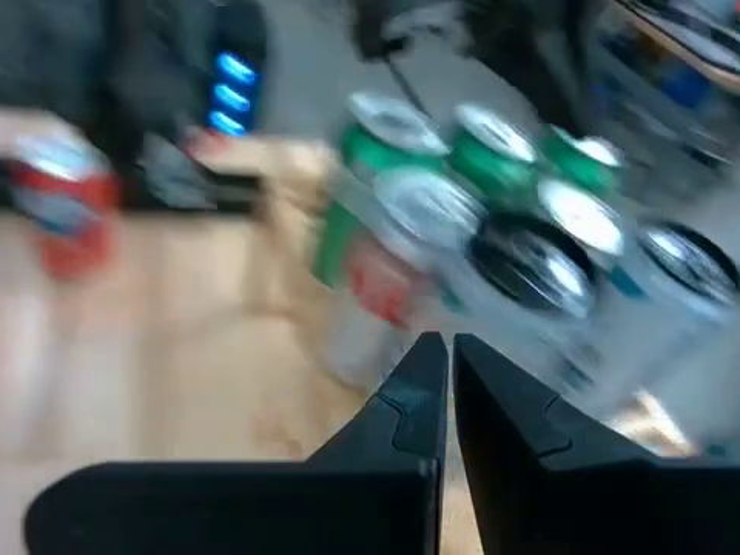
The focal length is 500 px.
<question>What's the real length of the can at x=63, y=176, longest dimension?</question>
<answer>Somewhere around 129 mm.</answer>
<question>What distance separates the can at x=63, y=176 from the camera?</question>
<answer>Looks like 404 mm.</answer>
